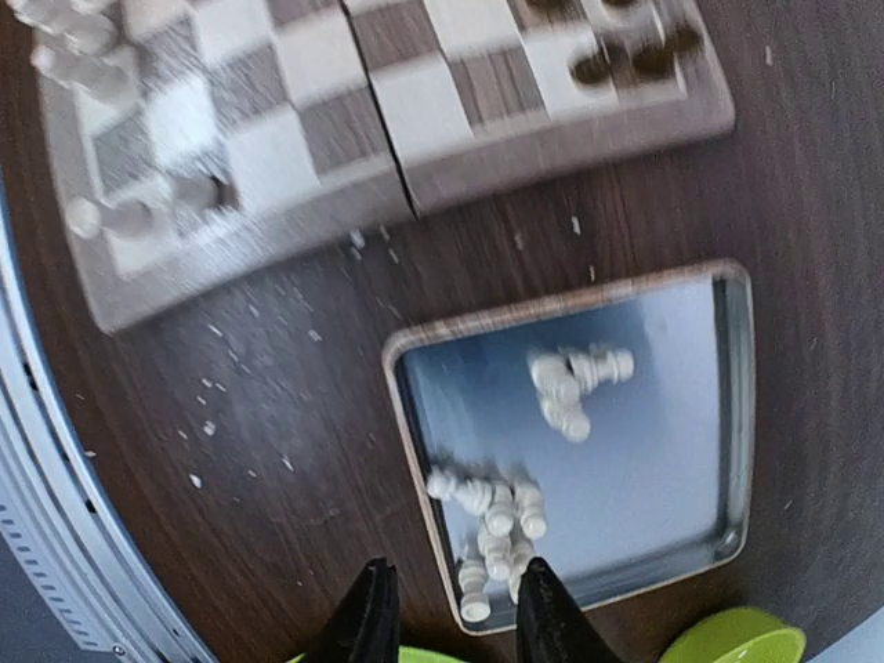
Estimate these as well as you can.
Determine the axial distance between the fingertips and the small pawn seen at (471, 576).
about 81 mm
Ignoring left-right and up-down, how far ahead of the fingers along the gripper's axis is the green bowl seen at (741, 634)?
about 48 mm
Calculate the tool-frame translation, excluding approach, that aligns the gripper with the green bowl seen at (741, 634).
172 mm right, 160 mm down
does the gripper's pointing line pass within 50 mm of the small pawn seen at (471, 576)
no
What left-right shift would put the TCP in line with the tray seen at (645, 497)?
100 mm right
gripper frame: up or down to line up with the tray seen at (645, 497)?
down
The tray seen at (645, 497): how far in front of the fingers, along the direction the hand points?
about 102 mm
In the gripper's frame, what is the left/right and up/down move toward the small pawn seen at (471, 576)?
9 mm right, 110 mm down
